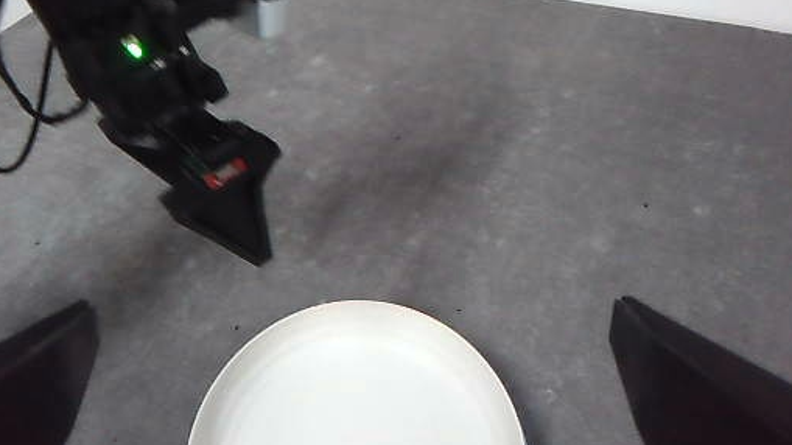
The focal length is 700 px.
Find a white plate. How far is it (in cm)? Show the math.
Position in the image: (357, 423)
Opposite edges: (196, 414), (517, 414)
Size in pixels = 517 − 196 = 321 px
Real size ≈ 20.4 cm
Depth = focal length × real size ÷ size in pixels = 700 × 20.4 ÷ 321 = 44.5 cm
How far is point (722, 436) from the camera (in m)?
0.091
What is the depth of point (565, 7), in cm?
80.1
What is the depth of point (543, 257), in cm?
54.7
